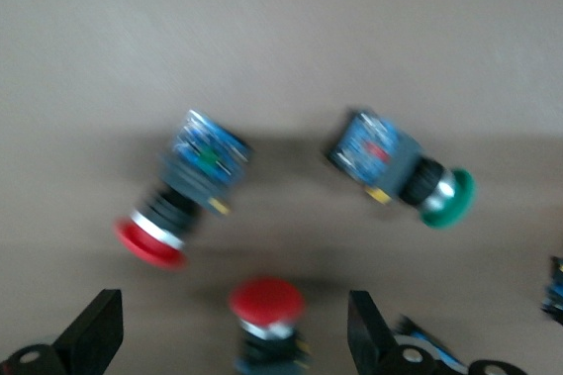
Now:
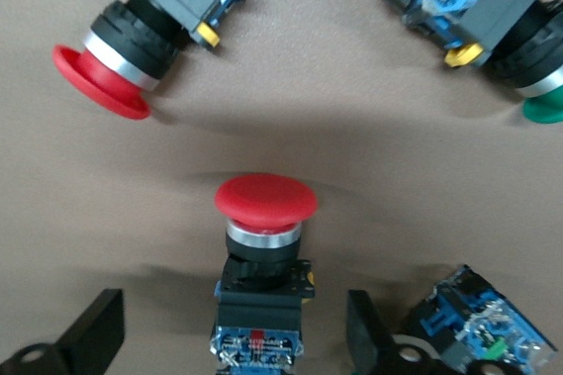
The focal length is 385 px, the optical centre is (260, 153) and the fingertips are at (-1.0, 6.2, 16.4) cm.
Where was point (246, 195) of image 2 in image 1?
[255, 299]
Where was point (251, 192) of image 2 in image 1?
[258, 296]
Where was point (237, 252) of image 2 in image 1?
[253, 341]
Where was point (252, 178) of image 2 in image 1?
[255, 286]
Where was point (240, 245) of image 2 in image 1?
[254, 336]
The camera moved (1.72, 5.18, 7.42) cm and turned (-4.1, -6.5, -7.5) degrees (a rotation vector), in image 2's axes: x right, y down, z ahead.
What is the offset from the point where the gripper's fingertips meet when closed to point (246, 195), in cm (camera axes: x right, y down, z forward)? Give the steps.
Same point in image 1: (255, 299)
Lens distortion: small
Without the rotation = (255, 299) rotated by (4.1, 6.5, 7.5) degrees = (281, 270)
Disparity in y = 270 - 195 = 75 px
Pixels from centre = 270 - 153 = 117 px
Depth = (focal length * move down - pixels from centre * move ahead) / disparity = (385 * 5.18 - 117 * 7.42) / 75 = (1994.3 - 868.14) / 75 = 1126.16 / 75 = 15.0 cm
Right of the camera = (x - centre x) * depth / focal length = (246 - 260) * 15.0 / 385 = -0.5 cm
Down from the camera = (y - centre y) * depth / focal length = (195 - 153) * 15.0 / 385 = 1.6 cm
From the fingertips = (right, down, depth) - fingertips = (-0.5, 1.6, 15.0) - (-1.0, 6.2, 16.4) = (0.5, -4.6, -1.4) cm
Between the fingers? no
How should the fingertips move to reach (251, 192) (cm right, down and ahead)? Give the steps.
Same point in image 1: (258, 296)
Lens distortion: small
Without the rotation = (258, 296) rotated by (4.1, 6.5, 7.5) degrees = (285, 267)
Disparity in y = 267 - 192 = 75 px
Pixels from centre = 267 - 153 = 114 px
Depth = (focal length * move down - pixels from centre * move ahead) / disparity = (385 * 5.18 - 114 * 7.42) / 75 = (1994.3 - 845.88) / 75 = 1148.42 / 75 = 15.3 cm
Right of the camera = (x - centre x) * depth / focal length = (251 - 260) * 15.3 / 385 = -0.4 cm
Down from the camera = (y - centre y) * depth / focal length = (192 - 153) * 15.3 / 385 = 1.5 cm
From the fingertips = (right, down, depth) - fingertips = (-0.4, 1.5, 15.3) - (-1.0, 6.2, 16.4) = (0.6, -4.7, -1.1) cm
Between the fingers? no
